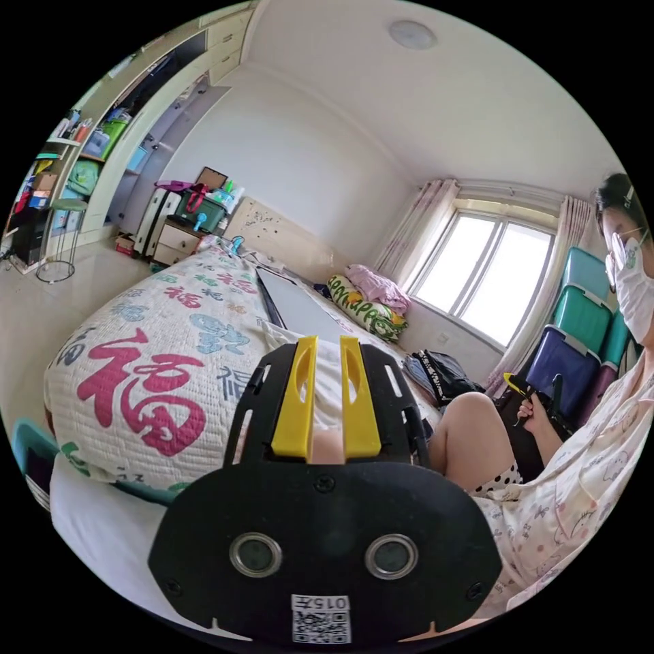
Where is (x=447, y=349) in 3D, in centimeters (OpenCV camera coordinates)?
(140.0, 18.3, 199.4)

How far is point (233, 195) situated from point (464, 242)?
135.91 inches

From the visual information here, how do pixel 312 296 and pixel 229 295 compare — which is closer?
pixel 229 295

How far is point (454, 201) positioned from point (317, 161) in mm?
2314

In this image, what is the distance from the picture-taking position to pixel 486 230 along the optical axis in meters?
2.06

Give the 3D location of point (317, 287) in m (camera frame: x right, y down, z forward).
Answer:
(-0.165, -0.701, 2.898)

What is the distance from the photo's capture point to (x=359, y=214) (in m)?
2.90

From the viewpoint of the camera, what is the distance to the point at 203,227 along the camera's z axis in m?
1.89

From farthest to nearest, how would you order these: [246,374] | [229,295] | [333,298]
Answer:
[333,298]
[229,295]
[246,374]

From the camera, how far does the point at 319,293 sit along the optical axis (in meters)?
2.76

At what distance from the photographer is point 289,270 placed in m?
2.86

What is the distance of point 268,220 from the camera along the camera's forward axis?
95.92 inches

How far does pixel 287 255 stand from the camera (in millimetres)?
2764

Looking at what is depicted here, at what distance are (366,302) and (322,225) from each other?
154.6 centimetres

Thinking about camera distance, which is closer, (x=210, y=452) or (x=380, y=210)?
(x=210, y=452)

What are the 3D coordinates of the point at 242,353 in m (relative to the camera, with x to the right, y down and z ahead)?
(-0.251, 0.060, 0.527)

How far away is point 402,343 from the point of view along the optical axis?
2.48 metres

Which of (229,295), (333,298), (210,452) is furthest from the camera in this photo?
(333,298)

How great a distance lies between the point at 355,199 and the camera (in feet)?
9.05

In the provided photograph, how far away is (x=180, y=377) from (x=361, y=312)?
6.803ft

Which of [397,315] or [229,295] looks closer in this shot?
[229,295]

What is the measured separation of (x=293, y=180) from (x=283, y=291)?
6.955 ft

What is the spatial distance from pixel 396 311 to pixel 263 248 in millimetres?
2092
